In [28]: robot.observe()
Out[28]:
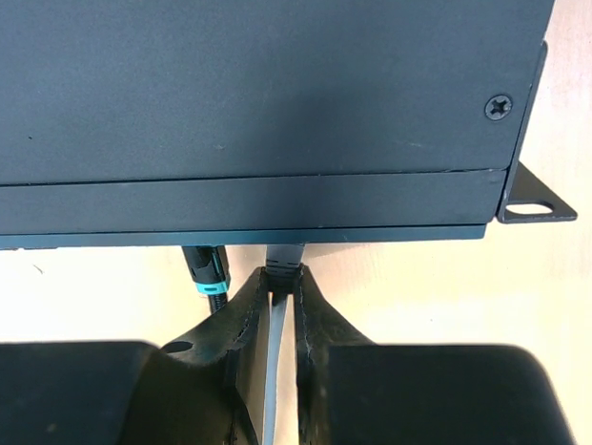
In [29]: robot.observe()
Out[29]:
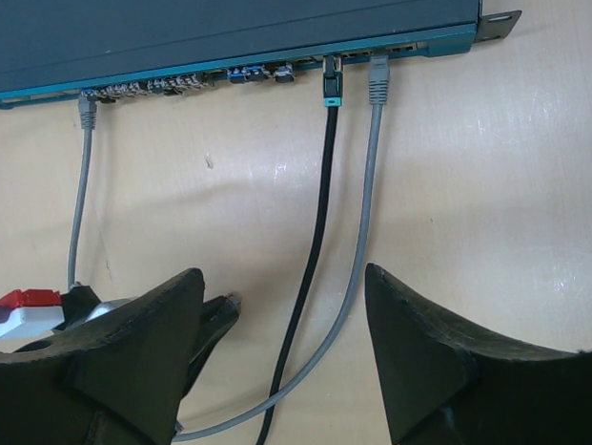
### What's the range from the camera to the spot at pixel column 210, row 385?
Roughly 34.7 centimeters.

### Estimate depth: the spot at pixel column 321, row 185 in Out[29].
Roughly 27.4 centimeters.

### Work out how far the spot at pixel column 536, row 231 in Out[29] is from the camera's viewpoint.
Roughly 24.0 centimeters.

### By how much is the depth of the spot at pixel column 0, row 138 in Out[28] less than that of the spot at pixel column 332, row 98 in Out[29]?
15.3 centimeters.

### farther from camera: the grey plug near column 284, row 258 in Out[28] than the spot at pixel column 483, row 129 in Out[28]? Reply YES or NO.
YES.

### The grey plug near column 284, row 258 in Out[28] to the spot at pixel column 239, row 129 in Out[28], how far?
Roughly 5.9 centimeters.

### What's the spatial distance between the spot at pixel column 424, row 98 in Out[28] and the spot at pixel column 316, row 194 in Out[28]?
Roughly 3.3 centimeters.

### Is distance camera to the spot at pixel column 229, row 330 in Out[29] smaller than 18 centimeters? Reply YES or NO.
NO.

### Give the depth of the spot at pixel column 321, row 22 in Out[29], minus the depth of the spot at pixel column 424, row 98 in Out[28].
14.4 centimeters.

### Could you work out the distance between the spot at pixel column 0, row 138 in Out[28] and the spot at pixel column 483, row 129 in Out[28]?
Roughly 11.5 centimeters.

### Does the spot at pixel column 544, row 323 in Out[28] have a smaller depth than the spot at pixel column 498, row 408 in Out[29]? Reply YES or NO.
NO.

